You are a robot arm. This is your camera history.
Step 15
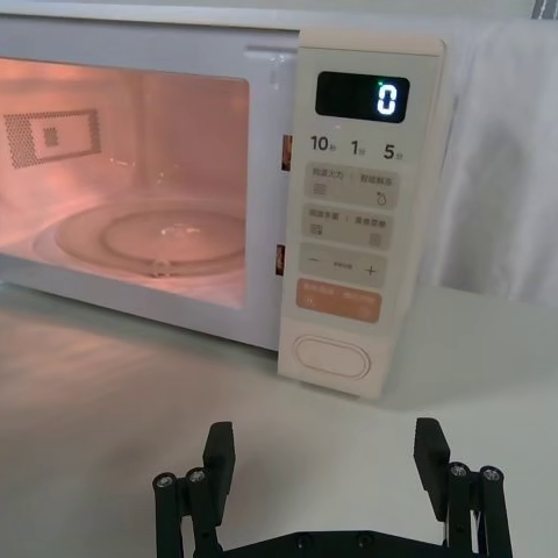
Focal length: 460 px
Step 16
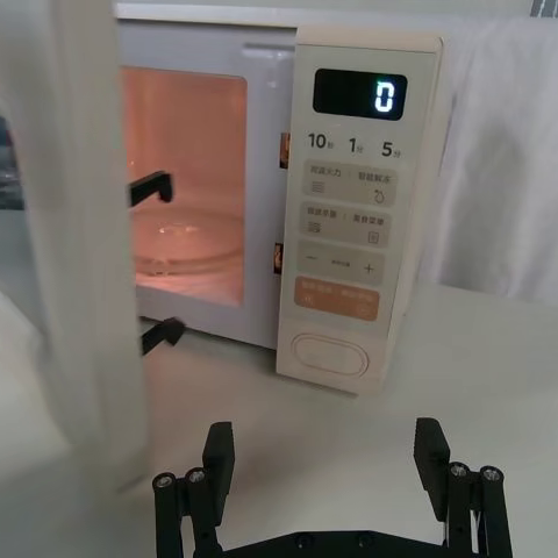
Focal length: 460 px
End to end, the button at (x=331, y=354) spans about 5.7 cm.
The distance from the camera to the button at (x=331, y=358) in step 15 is 33.3 cm.
